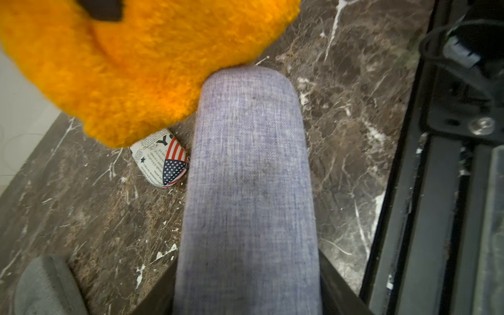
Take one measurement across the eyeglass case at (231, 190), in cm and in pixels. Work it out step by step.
Actual size ~ 5.7 cm
Opposite edges: (187, 190), (311, 190)
Apparent size = 311 - 187 = 124 px
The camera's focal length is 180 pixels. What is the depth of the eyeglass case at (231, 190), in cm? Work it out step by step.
Distance from the camera = focal length * actual size / apparent size = 180 * 5.7 / 124 = 8.3 cm
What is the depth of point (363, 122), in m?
0.197
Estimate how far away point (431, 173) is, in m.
0.160
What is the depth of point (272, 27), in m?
0.084
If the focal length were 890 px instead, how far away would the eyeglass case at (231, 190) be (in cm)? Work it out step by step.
Distance from the camera = focal length * actual size / apparent size = 890 * 5.7 / 124 = 40.9 cm
